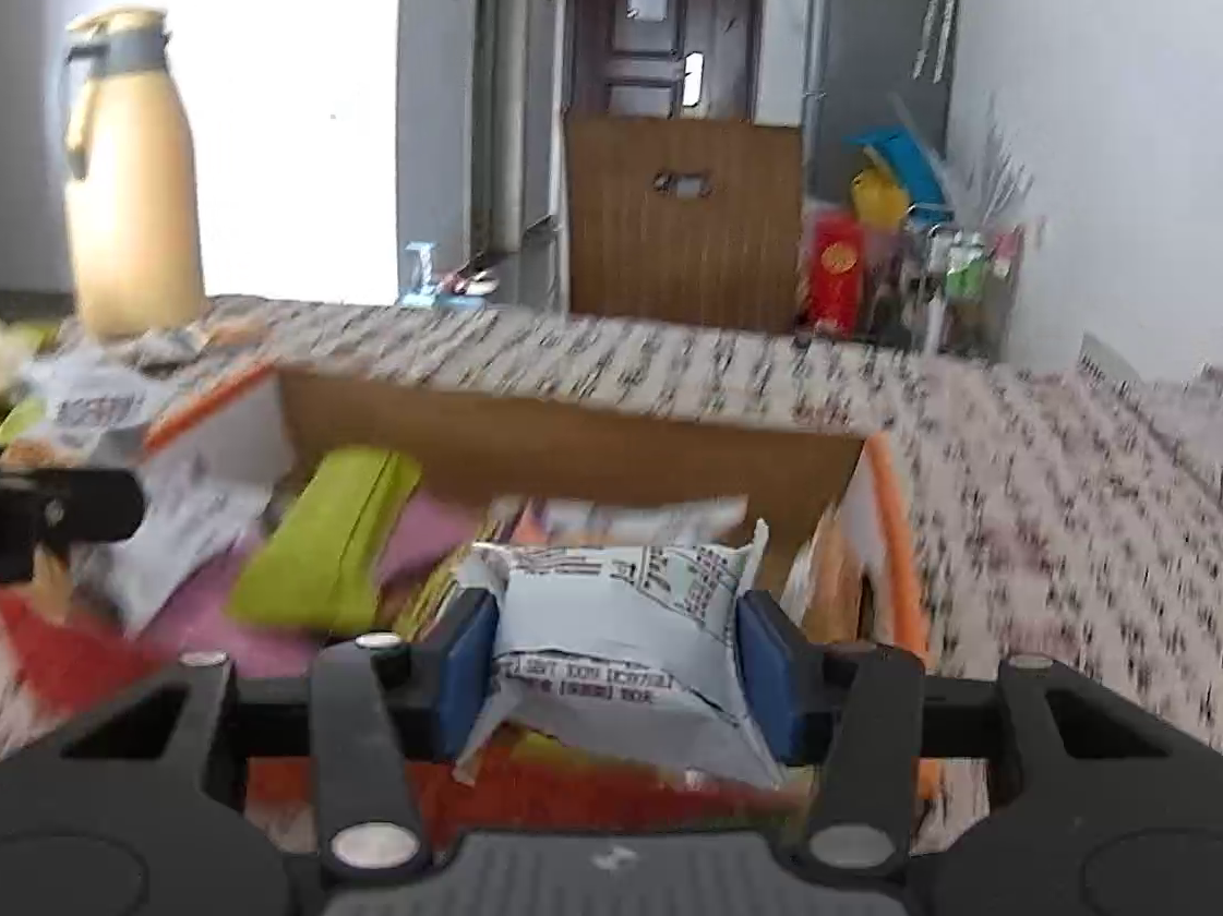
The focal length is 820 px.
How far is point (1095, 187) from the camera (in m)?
1.419
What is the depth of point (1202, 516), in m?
0.443
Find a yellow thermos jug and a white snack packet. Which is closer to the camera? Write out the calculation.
Yellow thermos jug: pixel (132, 154), depth ≈ 60.7 cm
White snack packet: pixel (616, 641), depth ≈ 12.3 cm
Depths: 12.3 < 60.7
Closer: white snack packet
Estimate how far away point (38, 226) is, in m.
3.038
